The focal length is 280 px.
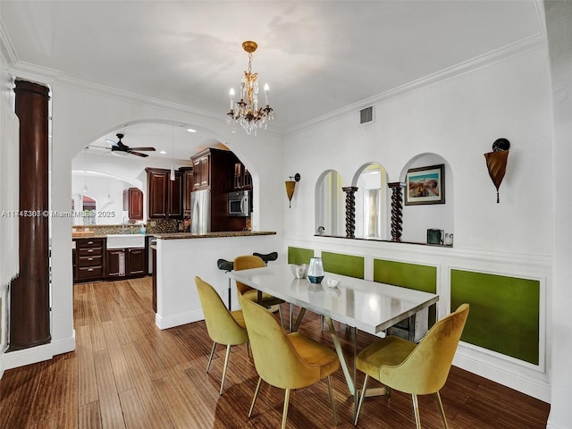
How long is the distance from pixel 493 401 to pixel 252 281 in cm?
209

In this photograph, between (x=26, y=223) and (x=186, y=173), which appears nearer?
(x=26, y=223)

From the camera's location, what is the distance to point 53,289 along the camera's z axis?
2797mm

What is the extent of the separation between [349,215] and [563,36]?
249 cm

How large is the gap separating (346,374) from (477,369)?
4.52 feet

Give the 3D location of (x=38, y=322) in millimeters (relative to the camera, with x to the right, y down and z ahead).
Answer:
(-2357, 1027, 2678)

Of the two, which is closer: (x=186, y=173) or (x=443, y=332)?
(x=443, y=332)

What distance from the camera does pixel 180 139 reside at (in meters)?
5.33

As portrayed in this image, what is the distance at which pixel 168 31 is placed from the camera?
2.10m

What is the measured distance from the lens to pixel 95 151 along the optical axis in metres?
6.28

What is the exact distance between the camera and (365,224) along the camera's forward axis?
559 centimetres

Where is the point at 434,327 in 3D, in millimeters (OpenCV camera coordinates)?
(786, 597, 1482)

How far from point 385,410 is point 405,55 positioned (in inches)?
112

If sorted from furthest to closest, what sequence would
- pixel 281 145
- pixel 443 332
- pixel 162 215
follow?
pixel 162 215
pixel 281 145
pixel 443 332

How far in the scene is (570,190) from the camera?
5.57 feet

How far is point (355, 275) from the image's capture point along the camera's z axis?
3.52m

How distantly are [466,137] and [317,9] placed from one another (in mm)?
1758

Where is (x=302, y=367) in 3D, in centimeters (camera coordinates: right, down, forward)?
(9, 88, 161)

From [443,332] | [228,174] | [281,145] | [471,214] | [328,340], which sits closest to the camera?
[443,332]

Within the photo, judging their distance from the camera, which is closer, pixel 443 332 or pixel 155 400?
pixel 443 332

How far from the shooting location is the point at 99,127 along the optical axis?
307cm

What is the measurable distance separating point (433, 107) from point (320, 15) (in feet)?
5.18

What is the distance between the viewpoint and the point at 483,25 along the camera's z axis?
2.04m
